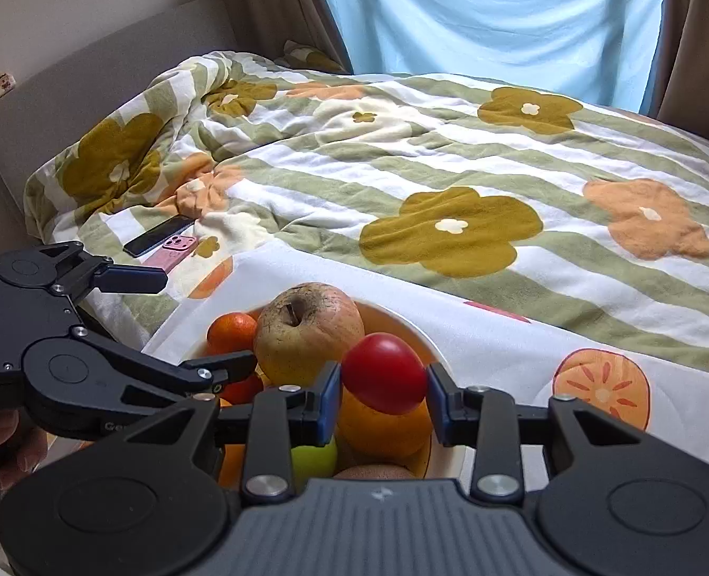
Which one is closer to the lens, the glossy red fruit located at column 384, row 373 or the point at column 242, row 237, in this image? glossy red fruit located at column 384, row 373
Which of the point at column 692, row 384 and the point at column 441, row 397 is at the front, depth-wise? point at column 441, row 397
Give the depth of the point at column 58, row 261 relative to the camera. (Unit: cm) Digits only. 18.6
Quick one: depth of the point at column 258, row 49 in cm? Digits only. 144.3
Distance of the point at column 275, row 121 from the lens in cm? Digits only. 97.9
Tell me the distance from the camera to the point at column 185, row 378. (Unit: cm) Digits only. 15.9
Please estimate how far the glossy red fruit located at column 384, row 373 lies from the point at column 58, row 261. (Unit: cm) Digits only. 20.0
